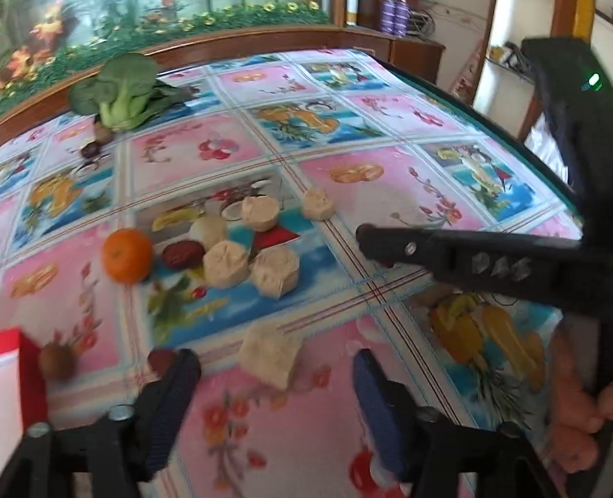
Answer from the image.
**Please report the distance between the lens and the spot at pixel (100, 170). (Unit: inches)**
10 inches

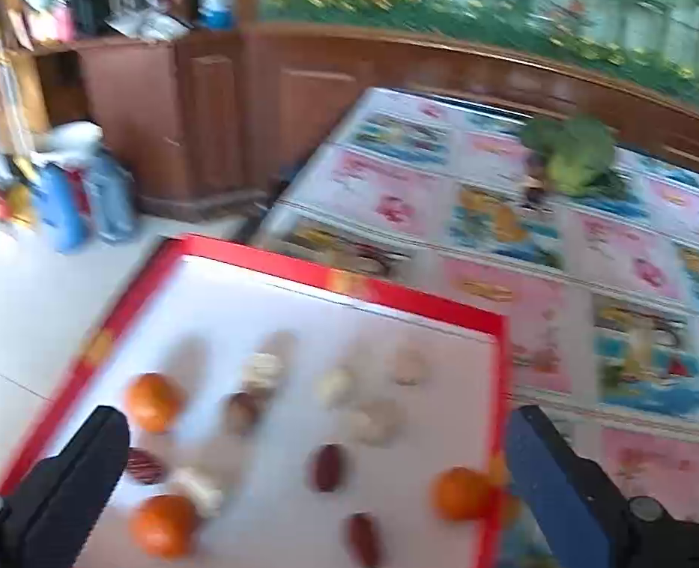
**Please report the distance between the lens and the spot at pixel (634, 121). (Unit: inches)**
44 inches

